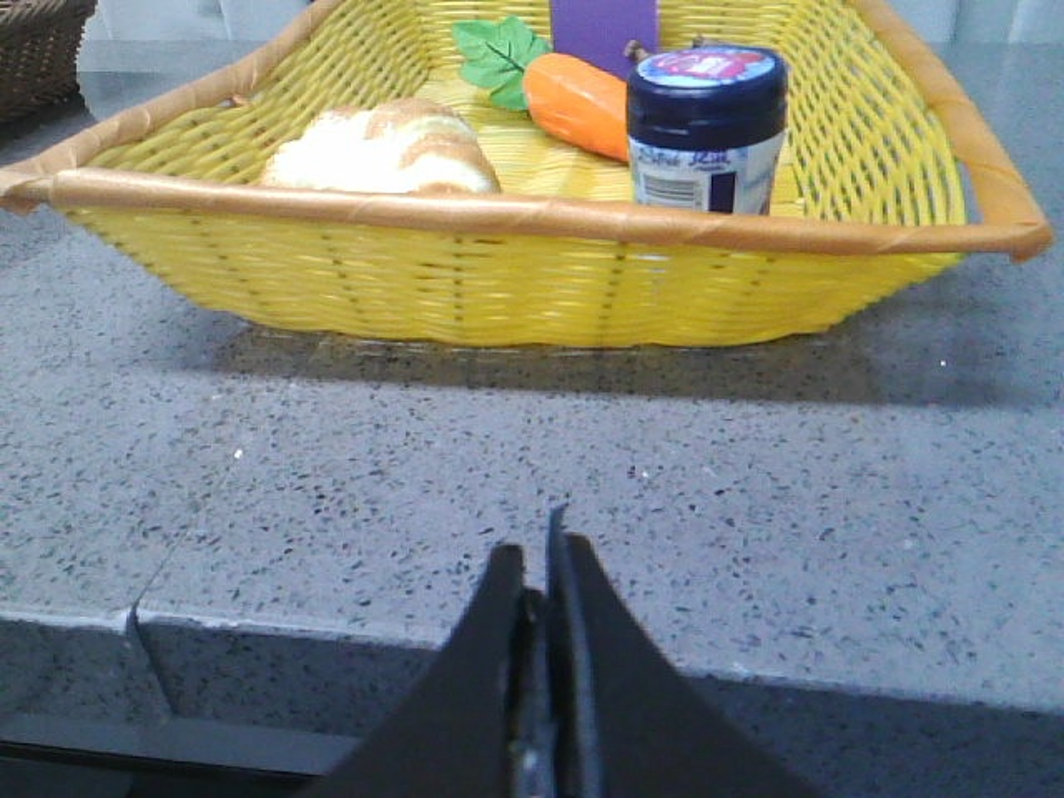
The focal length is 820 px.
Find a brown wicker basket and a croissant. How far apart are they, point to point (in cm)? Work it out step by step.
Brown wicker basket: pixel (42, 32), depth ≈ 51.1 cm
Croissant: pixel (411, 145), depth ≈ 30.7 cm
Offset across the image ≈ 28.7 cm
Depth offset = 51.1 - 30.7 = 20.4 cm
Straight-line distance = √(offset across the image² + depth offset²) = √(28.7² + 20.4²) = 35.2 cm
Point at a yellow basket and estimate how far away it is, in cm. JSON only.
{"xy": [549, 261], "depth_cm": 22.8}
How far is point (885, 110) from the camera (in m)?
0.32
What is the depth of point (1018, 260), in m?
0.21
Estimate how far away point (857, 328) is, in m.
0.28
